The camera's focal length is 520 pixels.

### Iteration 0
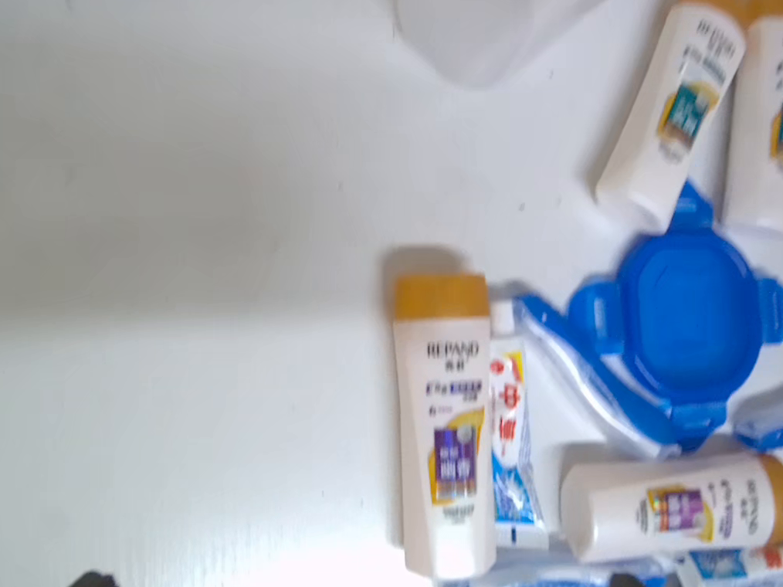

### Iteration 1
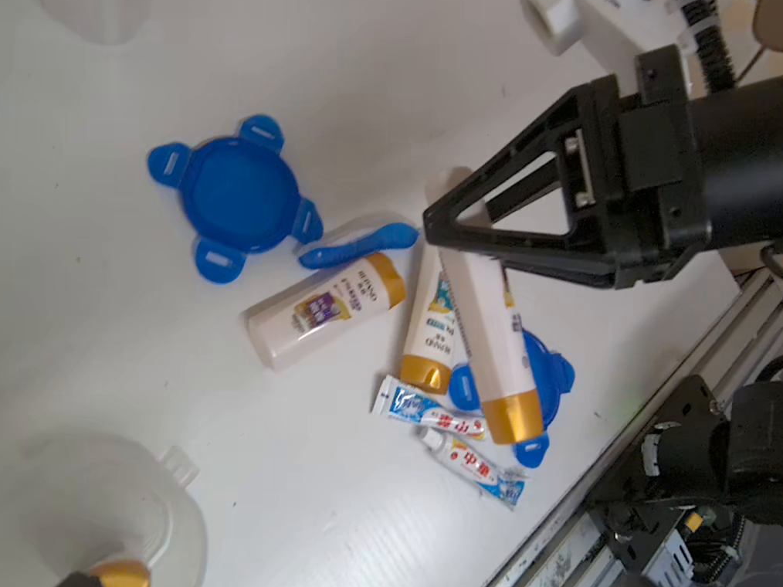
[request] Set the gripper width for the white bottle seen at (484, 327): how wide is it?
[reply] 1.1 inches.
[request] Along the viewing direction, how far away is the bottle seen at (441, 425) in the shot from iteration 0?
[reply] 8.6 inches.
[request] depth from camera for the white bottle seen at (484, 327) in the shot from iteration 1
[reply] 9.9 inches.
